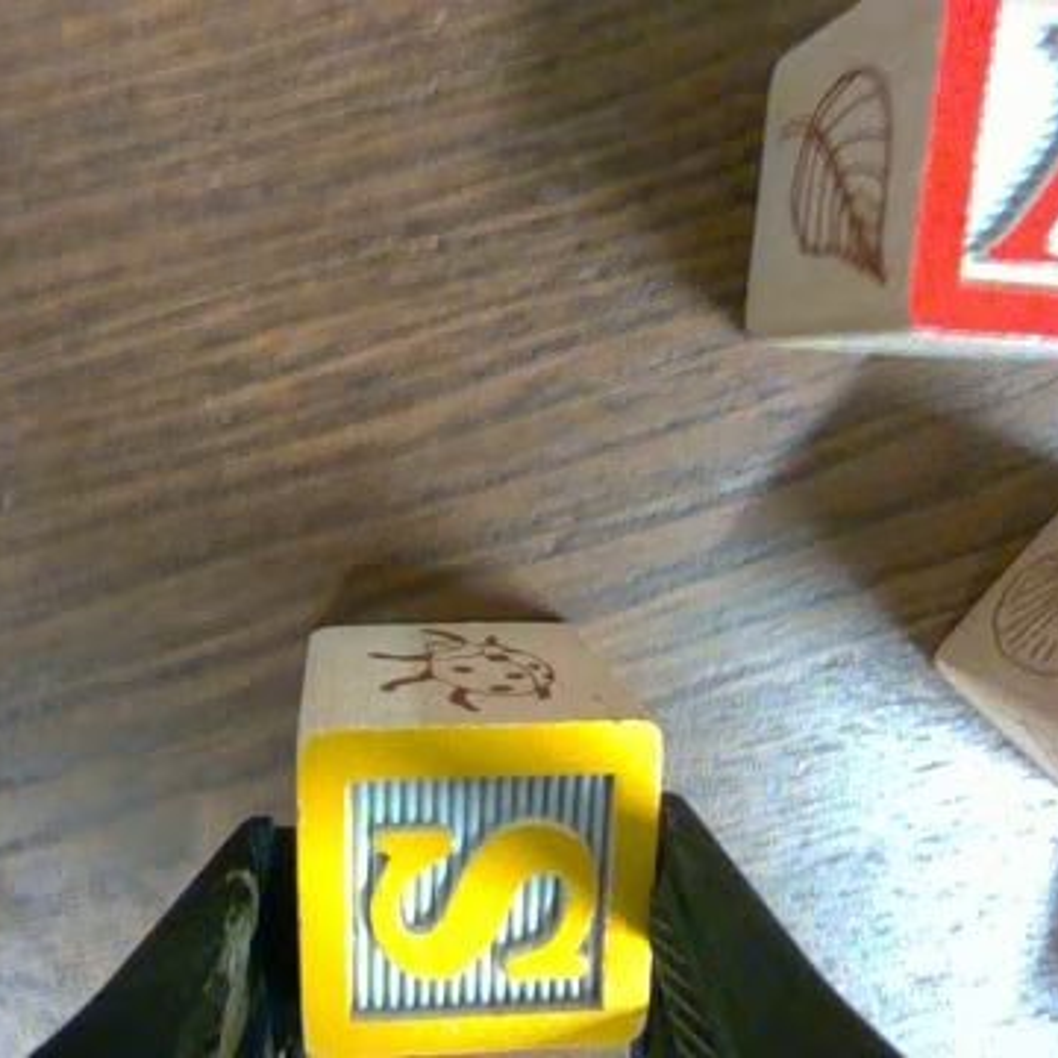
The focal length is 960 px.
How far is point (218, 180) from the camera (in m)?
0.100
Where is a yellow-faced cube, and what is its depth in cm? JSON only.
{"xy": [480, 745], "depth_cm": 7.7}
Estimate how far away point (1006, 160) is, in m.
0.075
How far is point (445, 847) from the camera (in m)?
0.078
